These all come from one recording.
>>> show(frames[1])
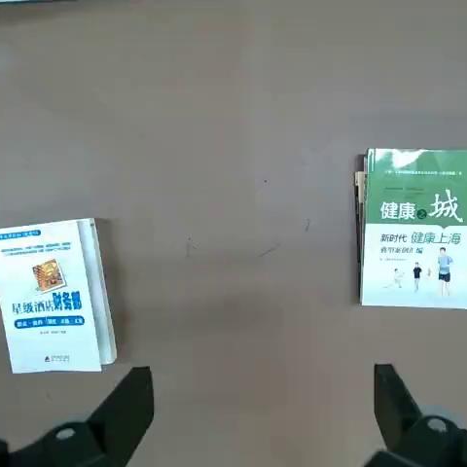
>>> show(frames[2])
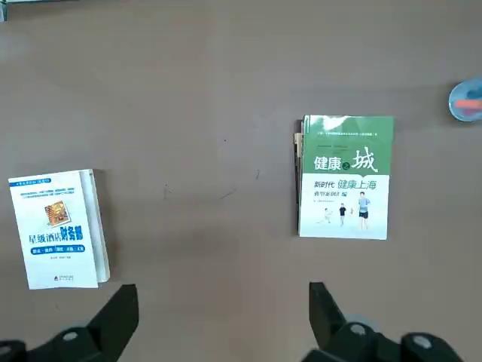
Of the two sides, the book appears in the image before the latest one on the left.
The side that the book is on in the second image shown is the left.
